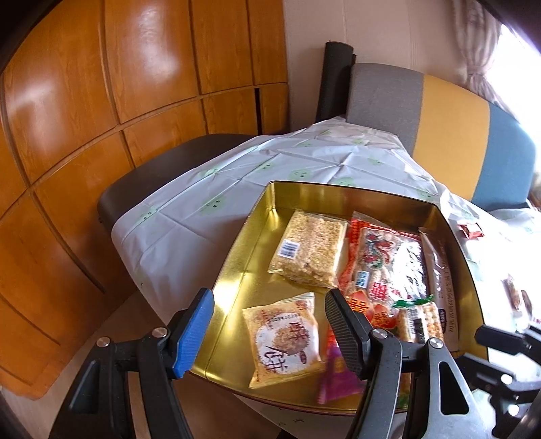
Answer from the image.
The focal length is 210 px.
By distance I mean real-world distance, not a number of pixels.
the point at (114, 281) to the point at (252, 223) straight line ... 78.7 centimetres.
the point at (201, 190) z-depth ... 40.7 centimetres.
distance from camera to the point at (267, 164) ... 47.1 centimetres.
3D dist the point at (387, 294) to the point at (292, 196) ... 19.4 centimetres.
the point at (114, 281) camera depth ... 68.5 centimetres.
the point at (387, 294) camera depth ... 18.8 centimetres.
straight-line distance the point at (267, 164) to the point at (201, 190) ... 16.9 centimetres.
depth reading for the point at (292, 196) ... 31.0 centimetres.
